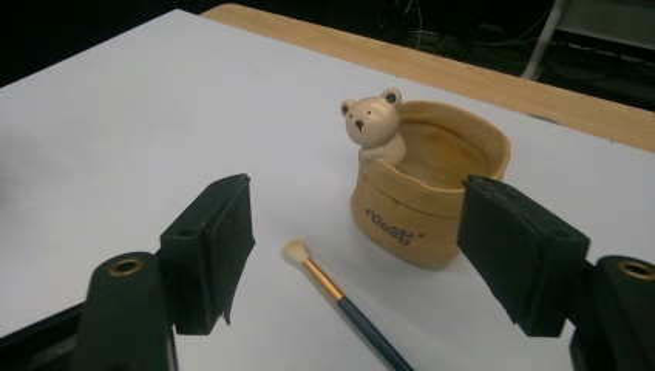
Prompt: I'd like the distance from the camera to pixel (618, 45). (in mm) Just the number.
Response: 1480

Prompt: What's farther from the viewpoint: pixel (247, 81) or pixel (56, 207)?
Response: pixel (247, 81)

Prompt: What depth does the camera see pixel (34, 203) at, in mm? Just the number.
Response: 279

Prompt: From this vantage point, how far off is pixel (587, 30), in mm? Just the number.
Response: 1242

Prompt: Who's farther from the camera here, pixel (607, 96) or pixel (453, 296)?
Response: pixel (607, 96)

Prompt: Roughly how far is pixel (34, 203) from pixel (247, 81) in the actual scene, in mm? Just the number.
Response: 228

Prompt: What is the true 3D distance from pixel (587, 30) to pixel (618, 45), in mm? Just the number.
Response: 403

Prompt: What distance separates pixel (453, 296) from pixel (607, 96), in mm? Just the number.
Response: 1689

